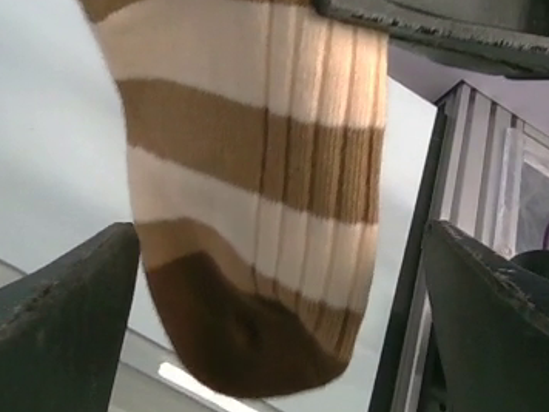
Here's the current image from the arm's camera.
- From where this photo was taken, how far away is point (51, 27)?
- It's roughly 47.6 cm from the lens.
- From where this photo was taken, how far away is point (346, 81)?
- It's roughly 12.1 cm from the lens.
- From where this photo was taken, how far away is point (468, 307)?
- It's roughly 11.7 cm from the lens.
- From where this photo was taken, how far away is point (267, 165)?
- It's roughly 13.1 cm from the lens.
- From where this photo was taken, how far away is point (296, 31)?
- It's roughly 11.7 cm from the lens.
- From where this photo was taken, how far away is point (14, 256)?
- It's roughly 39.5 cm from the lens.
